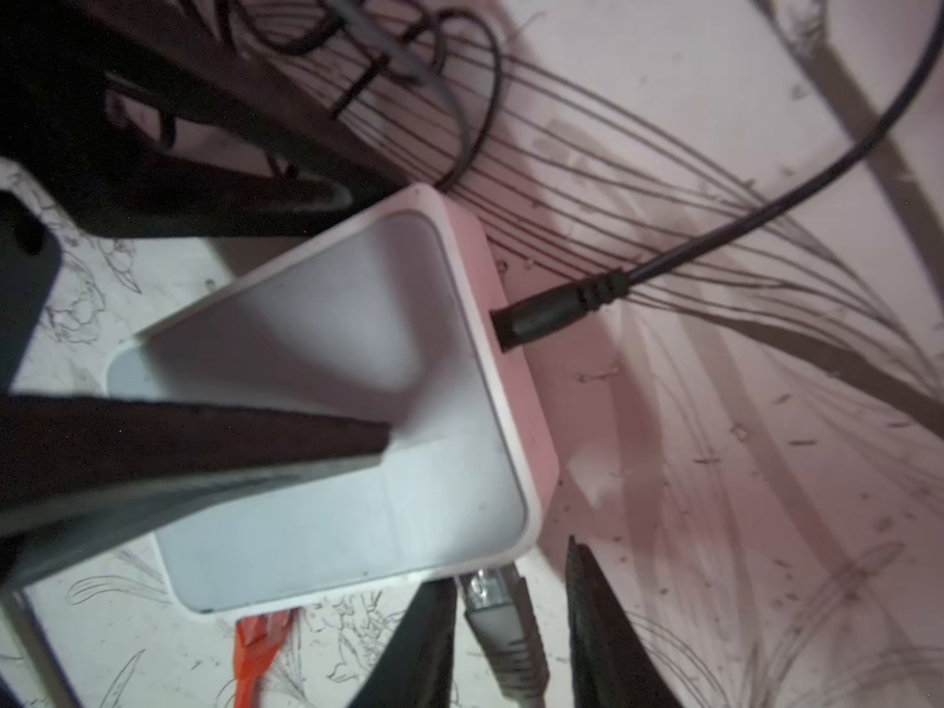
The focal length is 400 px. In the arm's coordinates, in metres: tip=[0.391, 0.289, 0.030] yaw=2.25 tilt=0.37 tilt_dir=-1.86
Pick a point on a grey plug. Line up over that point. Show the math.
Grey plug: pixel (506, 638)
Going straight down, the gripper lands at: (505, 572)
Offset right in the image ≈ 0.003 m
Offset up in the image ≈ -0.008 m
Image right, in the arm's axes = (cos(yaw), sin(yaw)) = (cos(2.25), sin(2.25)) = (-0.628, 0.778)
Image up, in the arm's axes = (-sin(yaw), cos(yaw)) = (-0.778, -0.628)
Move = offset right * image right + offset up * image up = 0.003 * (-0.628, 0.778) + (-0.008) * (-0.778, -0.628) = (0.004, 0.007) m
Target = tip + move = (0.391, 0.289) + (0.004, 0.007) = (0.395, 0.296) m
Length of the move = sqrt(0.004^2 + 0.007^2) = 0.008 m
Lined up to begin with (within 0.02 m)? 0.008 < 0.02, so yes
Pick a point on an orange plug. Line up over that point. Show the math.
Orange plug: pixel (256, 638)
Going straight down, the gripper lands at: (505, 572)
Offset right in the image ≈ -0.084 m
Offset up in the image ≈ -0.042 m
Image right, in the arm's axes = (cos(yaw), sin(yaw)) = (cos(2.25), sin(2.25)) = (-0.628, 0.778)
Image up, in the arm's axes = (-sin(yaw), cos(yaw)) = (-0.778, -0.628)
Move = offset right * image right + offset up * image up = -0.084 * (-0.628, 0.778) + (-0.042) * (-0.778, -0.628) = (0.085, -0.039) m
Target = tip + move = (0.391, 0.289) + (0.085, -0.039) = (0.476, 0.250) m
Length of the move = sqrt(0.085^2 + (-0.039)^2) = 0.094 m
Lined up to begin with (within 0.02 m)? 0.094 >= 0.02, so no
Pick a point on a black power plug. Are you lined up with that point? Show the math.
Black power plug: pixel (543, 313)
Going straight down, the gripper lands at: (505, 572)
Offset right in the image ≈ 0.009 m
Offset up in the image ≈ 0.059 m
Image right, in the arm's axes = (cos(yaw), sin(yaw)) = (cos(2.25), sin(2.25)) = (-0.628, 0.778)
Image up, in the arm's axes = (-sin(yaw), cos(yaw)) = (-0.778, -0.628)
Move = offset right * image right + offset up * image up = 0.009 * (-0.628, 0.778) + 0.059 * (-0.778, -0.628) = (-0.052, -0.030) m
Target = tip + move = (0.391, 0.289) + (-0.052, -0.030) = (0.339, 0.259) m
Length of the move = sqrt((-0.052)^2 + (-0.030)^2) = 0.060 m
Lined up (within 0.02 m)? 0.060 >= 0.02, so no
